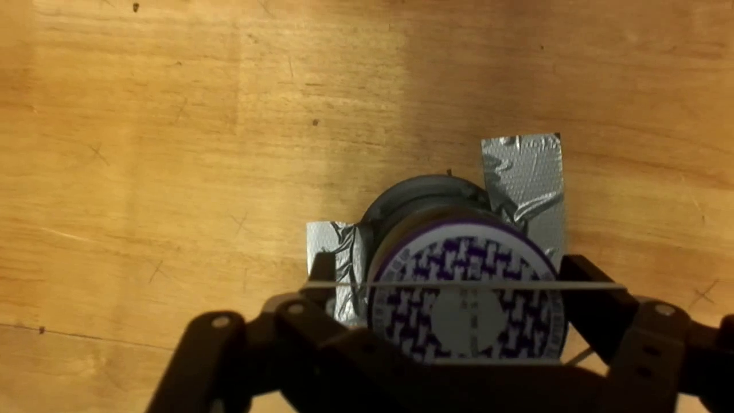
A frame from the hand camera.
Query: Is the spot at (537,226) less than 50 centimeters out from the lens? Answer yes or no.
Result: Yes.
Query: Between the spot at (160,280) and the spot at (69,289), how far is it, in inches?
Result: That's roughly 2.7 inches.
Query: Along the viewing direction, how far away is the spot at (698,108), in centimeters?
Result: Roughly 25.7 centimeters from the viewpoint.
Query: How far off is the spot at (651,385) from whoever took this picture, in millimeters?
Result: About 80 millimeters from the camera.
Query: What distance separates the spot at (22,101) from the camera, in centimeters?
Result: The depth is 29.2 centimeters.
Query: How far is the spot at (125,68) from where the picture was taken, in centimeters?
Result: 28.5 centimeters.
